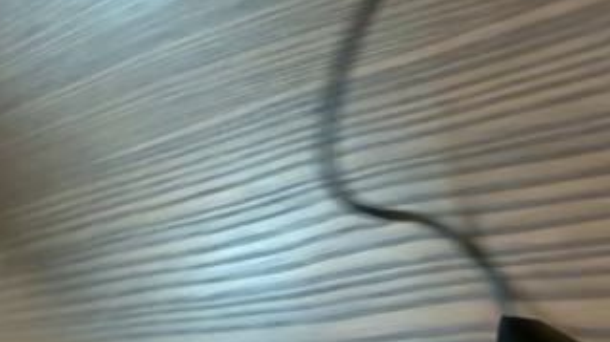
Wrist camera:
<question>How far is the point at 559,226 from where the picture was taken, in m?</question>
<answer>About 0.22 m</answer>
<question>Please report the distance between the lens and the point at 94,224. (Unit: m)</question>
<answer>About 0.30 m</answer>
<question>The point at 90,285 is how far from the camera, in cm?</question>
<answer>About 33 cm</answer>
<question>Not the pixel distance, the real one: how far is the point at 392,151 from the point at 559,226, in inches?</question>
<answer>About 2 in</answer>
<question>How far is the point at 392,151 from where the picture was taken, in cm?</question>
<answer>About 23 cm</answer>
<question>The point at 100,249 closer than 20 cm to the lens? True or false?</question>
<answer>False</answer>
